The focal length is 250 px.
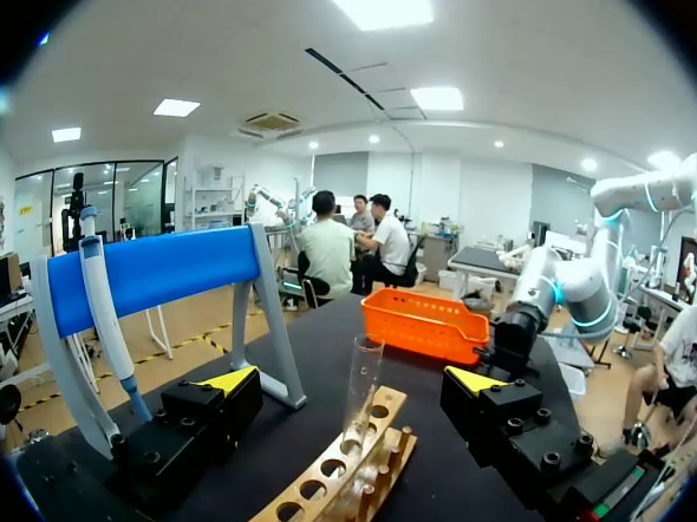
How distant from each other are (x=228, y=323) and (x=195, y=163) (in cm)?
343.1

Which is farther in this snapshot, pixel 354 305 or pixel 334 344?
pixel 354 305

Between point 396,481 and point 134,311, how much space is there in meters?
0.341

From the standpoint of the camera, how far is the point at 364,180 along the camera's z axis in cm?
572.4

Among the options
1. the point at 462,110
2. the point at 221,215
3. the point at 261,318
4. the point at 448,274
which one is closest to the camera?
the point at 261,318

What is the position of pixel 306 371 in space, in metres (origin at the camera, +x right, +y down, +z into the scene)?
(-0.079, 0.205, 0.432)

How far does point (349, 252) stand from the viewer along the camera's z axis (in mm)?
1828

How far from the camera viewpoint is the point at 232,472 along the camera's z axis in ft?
0.641

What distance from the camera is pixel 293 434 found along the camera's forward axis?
281mm

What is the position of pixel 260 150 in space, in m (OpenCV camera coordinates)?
(-1.972, -2.525, 5.041)

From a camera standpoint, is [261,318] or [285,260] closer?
[261,318]

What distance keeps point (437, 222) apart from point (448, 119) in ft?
7.345

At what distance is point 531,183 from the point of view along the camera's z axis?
13.135 feet

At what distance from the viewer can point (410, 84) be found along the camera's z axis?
7.635 ft

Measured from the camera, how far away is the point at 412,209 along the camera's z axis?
5329 millimetres

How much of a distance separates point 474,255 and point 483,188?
10.997 ft

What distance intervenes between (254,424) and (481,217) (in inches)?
209.63

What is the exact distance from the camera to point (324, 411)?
13.07 inches

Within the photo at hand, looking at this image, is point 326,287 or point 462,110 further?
point 462,110

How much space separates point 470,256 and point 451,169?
346.0 centimetres

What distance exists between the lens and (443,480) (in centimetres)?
20.1

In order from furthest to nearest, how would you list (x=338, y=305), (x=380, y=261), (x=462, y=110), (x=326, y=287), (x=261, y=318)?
(x=462, y=110)
(x=380, y=261)
(x=261, y=318)
(x=326, y=287)
(x=338, y=305)

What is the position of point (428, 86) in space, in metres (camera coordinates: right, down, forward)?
(0.919, -2.064, 2.314)
